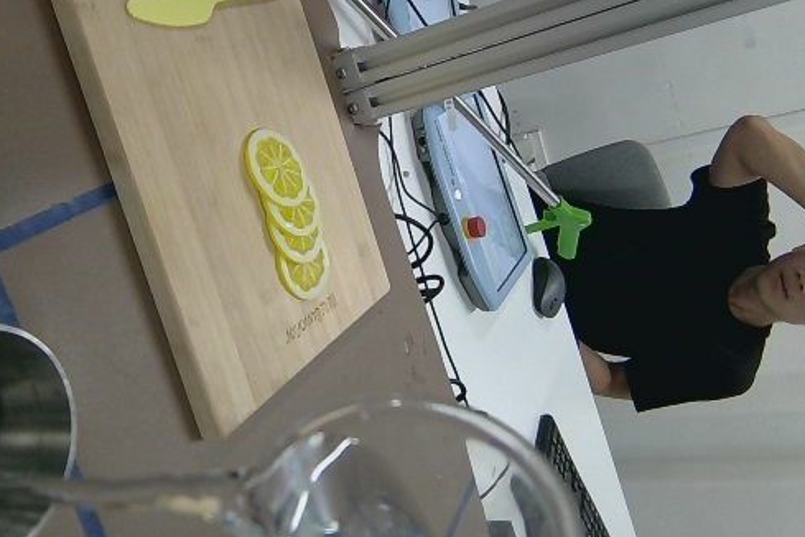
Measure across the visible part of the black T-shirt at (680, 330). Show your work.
Physical size ≈ 41.0 cm
Opposite edges: (658, 209), (693, 398)
Apparent size = √((693 - 658)² + (398 - 209)²) = 192 px
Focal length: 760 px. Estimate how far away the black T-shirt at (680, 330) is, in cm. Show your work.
Distance = focal length × physical size / apparent size = 760 × 41.0 / 192 = 162.3 cm
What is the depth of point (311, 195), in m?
0.555
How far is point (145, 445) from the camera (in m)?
0.419
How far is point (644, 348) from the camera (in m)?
1.651
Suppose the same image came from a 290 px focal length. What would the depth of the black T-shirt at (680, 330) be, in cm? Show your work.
Distance = focal length × physical size / apparent size = 290 × 41.0 / 192 = 61.9 cm
